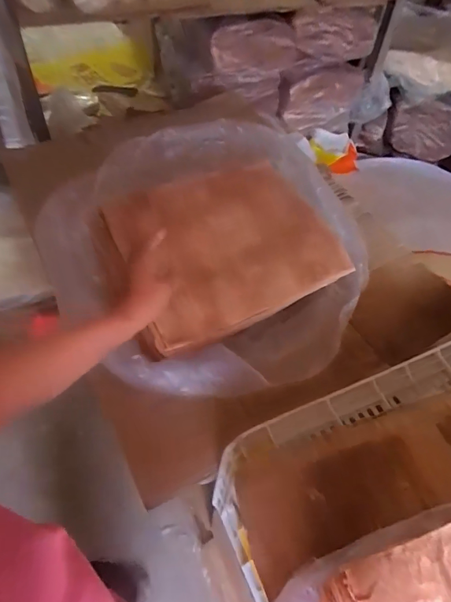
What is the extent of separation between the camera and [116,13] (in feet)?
3.24

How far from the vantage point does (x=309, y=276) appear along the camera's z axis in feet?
2.42

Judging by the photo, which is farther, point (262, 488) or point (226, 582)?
point (226, 582)

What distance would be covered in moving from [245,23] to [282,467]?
3.685 ft

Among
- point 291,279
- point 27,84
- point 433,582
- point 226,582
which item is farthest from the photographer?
point 27,84

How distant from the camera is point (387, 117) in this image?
1700mm

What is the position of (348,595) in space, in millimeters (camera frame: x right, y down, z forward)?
(106, 254, 356)

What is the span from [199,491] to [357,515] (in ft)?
2.22

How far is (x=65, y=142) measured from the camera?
3.464 feet

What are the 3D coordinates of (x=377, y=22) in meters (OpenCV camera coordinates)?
(0.488, -0.894, 1.329)

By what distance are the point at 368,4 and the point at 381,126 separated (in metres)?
0.52

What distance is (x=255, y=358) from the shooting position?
745mm

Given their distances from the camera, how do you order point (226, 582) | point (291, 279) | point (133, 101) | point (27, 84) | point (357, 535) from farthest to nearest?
1. point (133, 101)
2. point (27, 84)
3. point (226, 582)
4. point (291, 279)
5. point (357, 535)

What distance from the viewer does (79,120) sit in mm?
1503

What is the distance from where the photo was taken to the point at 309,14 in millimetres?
1189

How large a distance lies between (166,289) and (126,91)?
1299 millimetres

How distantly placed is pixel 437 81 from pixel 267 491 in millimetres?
1664

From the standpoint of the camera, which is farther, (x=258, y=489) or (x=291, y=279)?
(x=291, y=279)

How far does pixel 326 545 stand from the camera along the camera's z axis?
1.500ft

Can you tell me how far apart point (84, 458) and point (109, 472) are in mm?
94

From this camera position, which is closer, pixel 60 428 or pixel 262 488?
pixel 262 488

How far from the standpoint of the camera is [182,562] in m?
1.19

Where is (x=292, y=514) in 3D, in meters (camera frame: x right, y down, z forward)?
(0.078, 0.247, 0.479)
